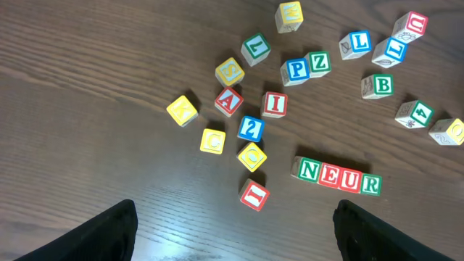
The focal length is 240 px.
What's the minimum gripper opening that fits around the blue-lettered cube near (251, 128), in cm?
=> I'd say 3.1 cm.
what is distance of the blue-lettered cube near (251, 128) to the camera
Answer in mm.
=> The blue-lettered cube near (251, 128) sits about 318 mm away.
